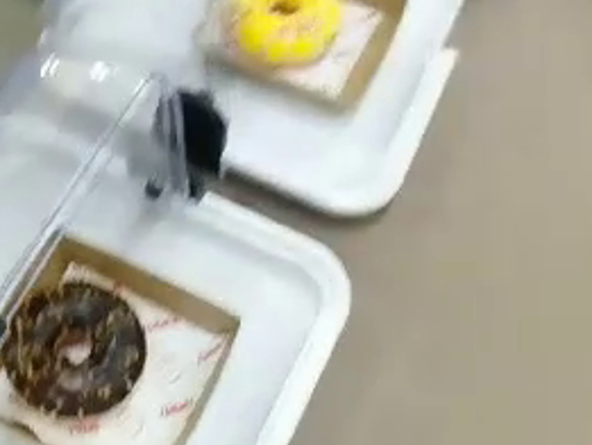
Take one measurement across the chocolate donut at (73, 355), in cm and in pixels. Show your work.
True span ≈ 8.8 cm
Opposite edges: (53, 415), (96, 288)
Apparent span = sqrt((96 - 53)^2 + (415 - 288)^2) = 134 px
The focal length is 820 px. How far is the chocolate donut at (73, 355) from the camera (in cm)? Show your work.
Distance = focal length * true span / apparent span = 820 * 8.8 / 134 = 53.9 cm
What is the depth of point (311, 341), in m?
0.535
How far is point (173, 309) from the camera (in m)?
0.546
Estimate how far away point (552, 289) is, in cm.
59.2
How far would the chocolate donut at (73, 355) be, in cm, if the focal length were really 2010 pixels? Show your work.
Distance = focal length * true span / apparent span = 2010 * 8.8 / 134 = 132.0 cm
